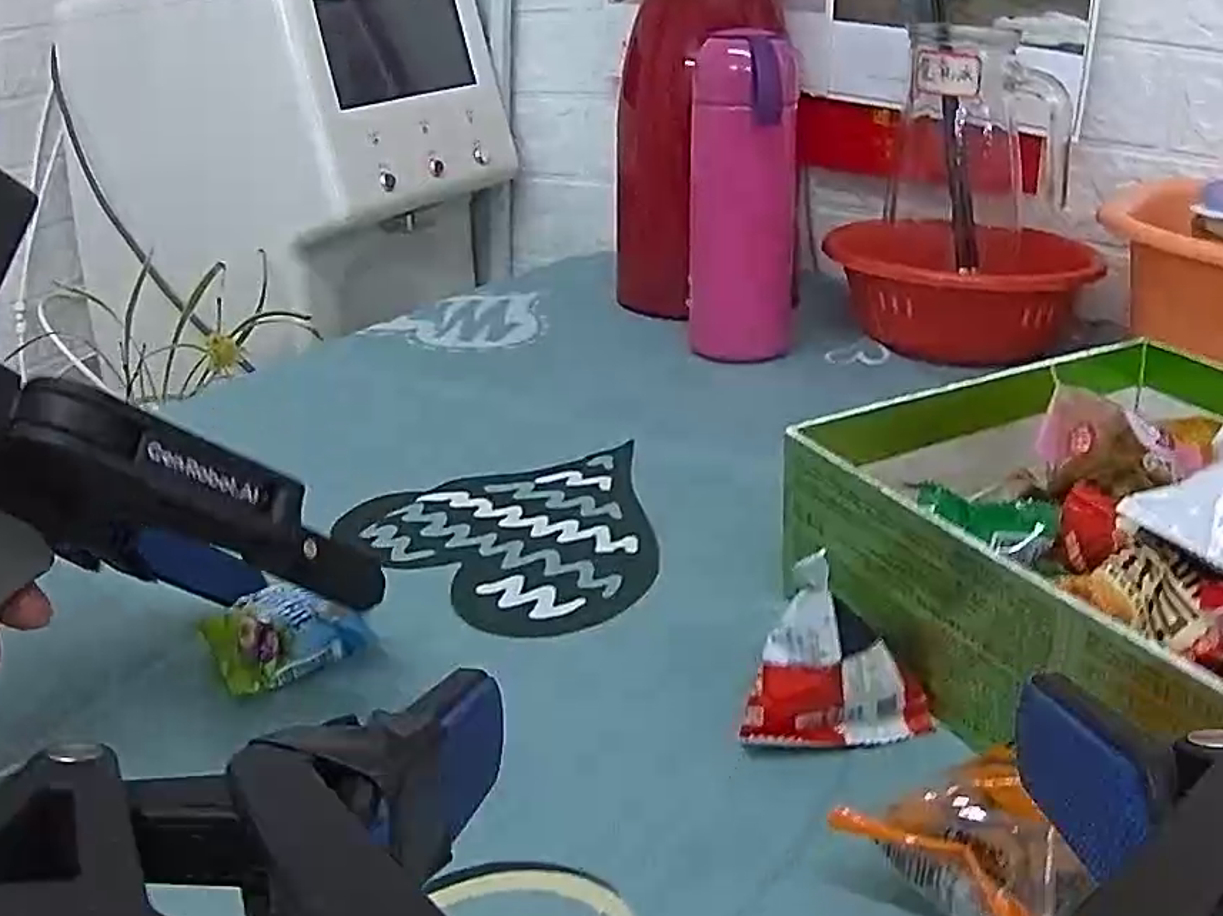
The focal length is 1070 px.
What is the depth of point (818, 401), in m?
0.574
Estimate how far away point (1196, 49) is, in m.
0.633
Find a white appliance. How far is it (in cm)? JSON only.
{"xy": [286, 110], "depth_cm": 70.3}
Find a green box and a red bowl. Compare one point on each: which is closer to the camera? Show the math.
Green box: at (985, 597), depth ≈ 28.9 cm
Red bowl: at (958, 284), depth ≈ 58.3 cm
Comparison: 28.9 < 58.3
Closer to the camera: green box
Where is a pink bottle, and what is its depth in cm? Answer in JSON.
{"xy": [742, 199], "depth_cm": 59.6}
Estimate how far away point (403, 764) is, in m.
0.093
